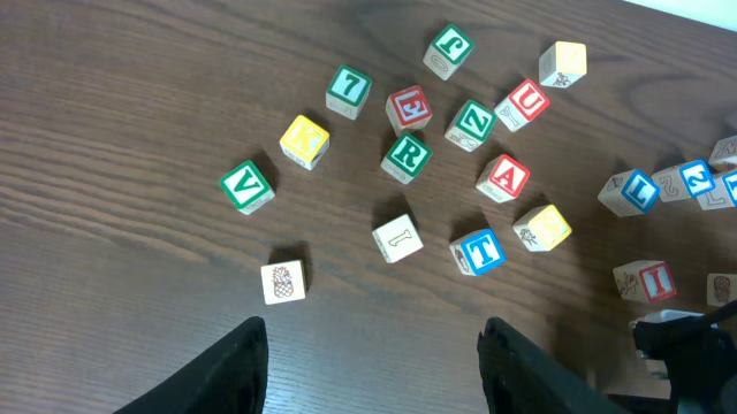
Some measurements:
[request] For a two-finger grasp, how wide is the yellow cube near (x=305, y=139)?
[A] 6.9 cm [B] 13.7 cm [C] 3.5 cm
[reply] C
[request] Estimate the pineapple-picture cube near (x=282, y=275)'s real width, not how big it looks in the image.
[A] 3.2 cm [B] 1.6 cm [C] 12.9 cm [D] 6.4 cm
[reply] A
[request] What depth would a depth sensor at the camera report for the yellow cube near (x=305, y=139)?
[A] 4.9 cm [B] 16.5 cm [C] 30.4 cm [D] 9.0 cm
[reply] C
